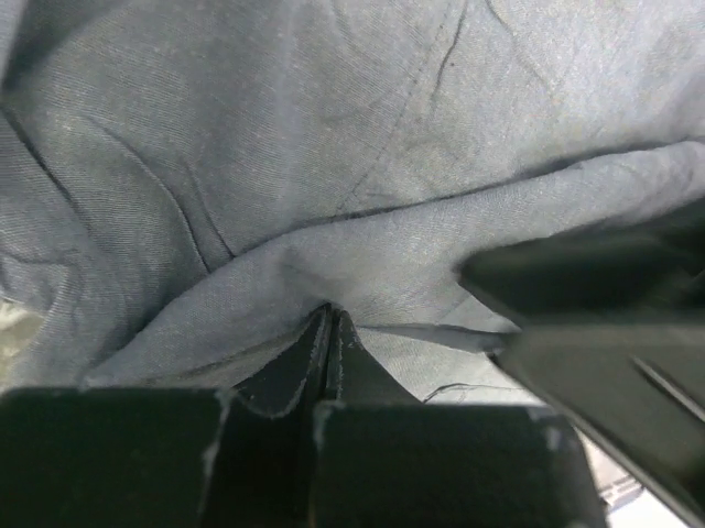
From where the picture was taken, pixel <651, 117> is about 19.7 centimeters away.
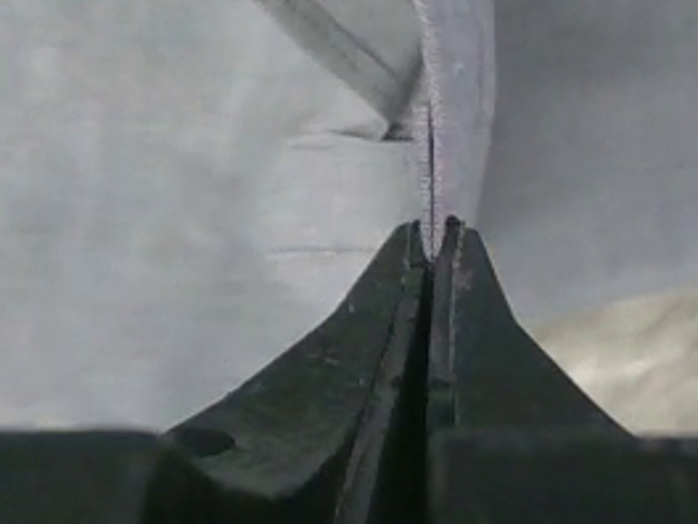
From where the picture was taken, pixel <128, 242> is about 27.7 centimeters away.
